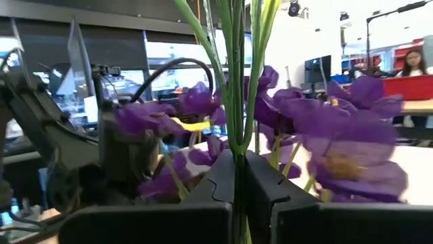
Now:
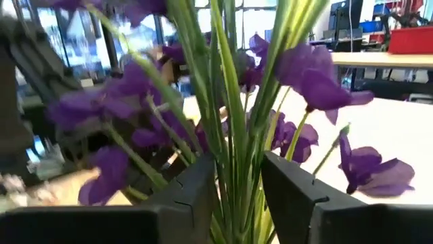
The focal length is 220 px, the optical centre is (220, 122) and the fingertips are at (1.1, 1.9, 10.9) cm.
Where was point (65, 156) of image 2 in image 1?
[53, 201]
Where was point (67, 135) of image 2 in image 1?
[57, 176]
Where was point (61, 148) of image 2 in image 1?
[45, 200]
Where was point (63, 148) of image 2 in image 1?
[52, 193]
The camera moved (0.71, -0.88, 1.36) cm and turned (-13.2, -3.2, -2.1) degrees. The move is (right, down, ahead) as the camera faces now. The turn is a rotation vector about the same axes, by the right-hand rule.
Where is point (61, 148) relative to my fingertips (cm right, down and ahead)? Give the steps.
In image 1: (45, 200)
Lens distortion: small
With the camera's turn undone = (45, 200) rotated by (13.2, 3.2, 2.1) degrees = (70, 139)
Disparity in x = 70 − 61 = 9 px, too small to triangulate
Estimated depth ≈ 24.5 cm
Right of the camera ≈ -17.9 cm
Down from the camera ≈ 2.9 cm
Offset = (right, down, depth) − fingertips = (-17.9, 2.9, 24.5) − (1.1, 1.9, 10.9) = (-19.0, 1.0, 13.6) cm
Between the fingers? no
